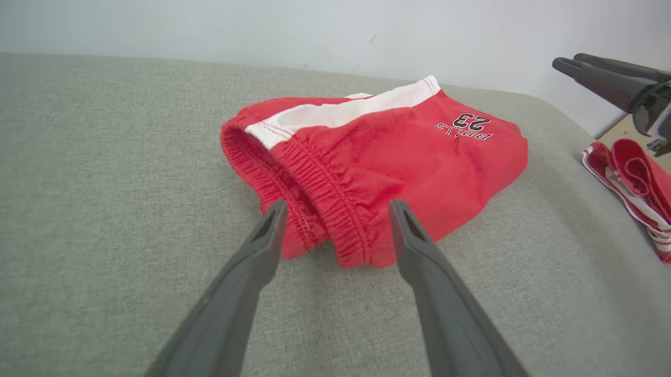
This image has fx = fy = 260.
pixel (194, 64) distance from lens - 26.7cm.
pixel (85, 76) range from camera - 21.1cm.
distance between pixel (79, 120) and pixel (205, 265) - 15.1cm.
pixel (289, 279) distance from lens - 14.2cm.
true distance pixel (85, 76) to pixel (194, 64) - 9.5cm.
